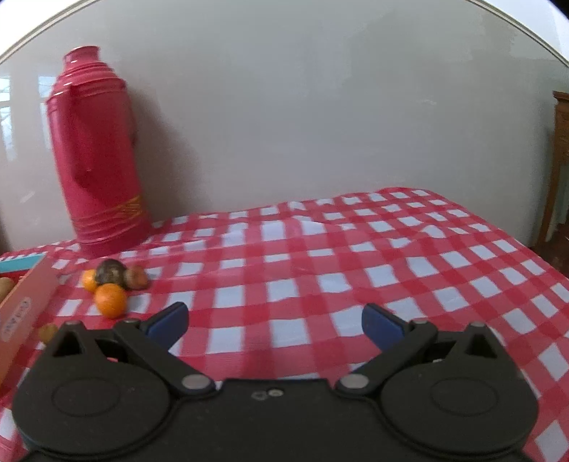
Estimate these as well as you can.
In the actual world, the red-and-white cloth at <355, 267> is how far from the thermos at <97, 155>?
A) 39 cm
B) 19 cm
A) 39 cm
In the actual world, the surface at <87, 273> is how far from the surface at <148, 223>?
A) 18 cm
B) 8 cm
A) 18 cm
In the actual world, the surface at <470, 271> is how far from the surface at <330, 187>?
A) 33 cm
B) 58 cm
A) 33 cm
In the actual world, the surface at <238, 217> is how far from the surface at <312, 262>?
A) 20 cm
B) 37 cm
A) 20 cm
How far back from the lens is the surface at <470, 271>?
A) 18 cm
B) 40 cm
C) 60 cm
D) 27 cm
D) 27 cm
Which lies at the greater depth: the thermos at <97, 155> or the surface at <126, 243>?
A) the surface at <126, 243>
B) the thermos at <97, 155>
A) the surface at <126, 243>
What's the range from the camera to the red-and-white cloth at <355, 267>?
A) 47 cm
B) 19 cm
C) 30 cm
D) 74 cm
C) 30 cm
